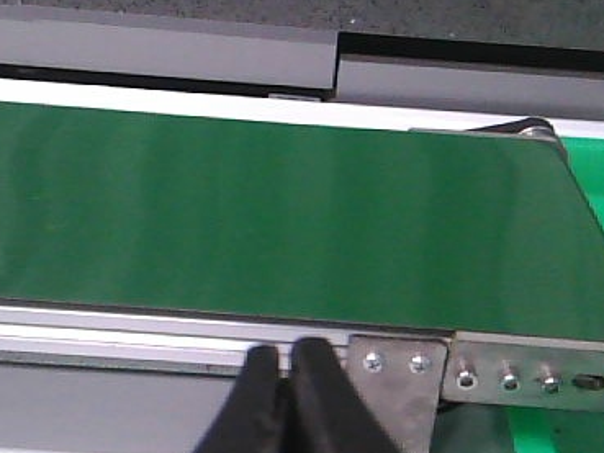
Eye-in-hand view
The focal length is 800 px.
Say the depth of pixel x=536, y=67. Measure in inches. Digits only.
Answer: 23.2
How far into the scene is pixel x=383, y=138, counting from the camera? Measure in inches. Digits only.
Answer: 15.6
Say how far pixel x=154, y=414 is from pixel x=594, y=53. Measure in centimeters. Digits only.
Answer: 42.4
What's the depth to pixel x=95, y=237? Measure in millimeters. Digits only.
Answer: 309
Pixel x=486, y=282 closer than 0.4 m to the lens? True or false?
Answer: true
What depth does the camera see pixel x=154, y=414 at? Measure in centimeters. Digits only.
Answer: 32.8
